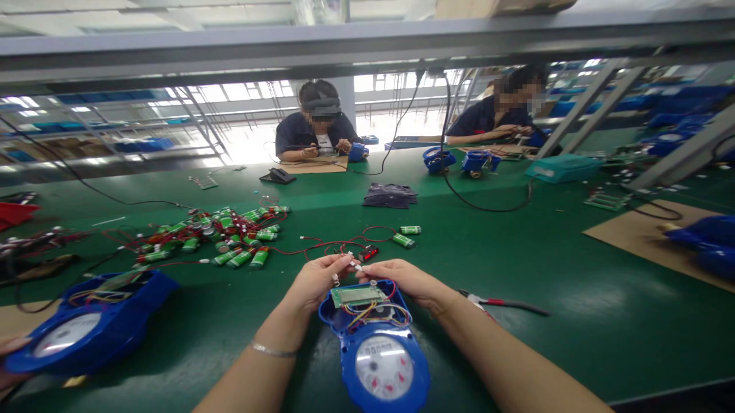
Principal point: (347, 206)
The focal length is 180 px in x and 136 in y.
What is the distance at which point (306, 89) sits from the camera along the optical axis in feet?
2.622

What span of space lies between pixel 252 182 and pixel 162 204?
33.3cm

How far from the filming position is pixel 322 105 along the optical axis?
808mm

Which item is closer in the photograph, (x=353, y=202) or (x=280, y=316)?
(x=280, y=316)

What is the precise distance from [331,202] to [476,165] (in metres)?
0.584

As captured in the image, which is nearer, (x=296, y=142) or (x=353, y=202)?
(x=353, y=202)

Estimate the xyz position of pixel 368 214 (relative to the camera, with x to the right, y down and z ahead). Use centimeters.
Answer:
(6.4, 3.2, 55.6)

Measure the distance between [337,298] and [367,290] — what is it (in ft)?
0.139

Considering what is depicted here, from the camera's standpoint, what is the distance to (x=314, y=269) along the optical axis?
294 mm

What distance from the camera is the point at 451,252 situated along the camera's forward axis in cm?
40.1

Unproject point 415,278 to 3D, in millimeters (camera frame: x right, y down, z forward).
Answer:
(94, 132, 256)

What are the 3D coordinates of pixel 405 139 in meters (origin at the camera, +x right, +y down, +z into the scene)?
(0.626, -0.961, 1.984)

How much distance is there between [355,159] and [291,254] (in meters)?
0.725

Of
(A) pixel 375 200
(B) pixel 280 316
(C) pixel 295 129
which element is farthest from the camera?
(C) pixel 295 129

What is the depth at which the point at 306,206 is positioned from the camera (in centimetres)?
63.2

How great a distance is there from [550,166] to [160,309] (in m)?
1.192

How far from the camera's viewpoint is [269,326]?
0.235 meters

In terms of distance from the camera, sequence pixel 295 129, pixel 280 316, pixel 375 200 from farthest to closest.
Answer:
pixel 295 129 → pixel 375 200 → pixel 280 316

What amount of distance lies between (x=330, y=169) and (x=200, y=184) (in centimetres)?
59.5

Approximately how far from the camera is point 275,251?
431 mm

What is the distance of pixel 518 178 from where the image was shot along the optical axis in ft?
2.415

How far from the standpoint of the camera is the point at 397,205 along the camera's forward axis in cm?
58.3

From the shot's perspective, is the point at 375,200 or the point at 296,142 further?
the point at 296,142
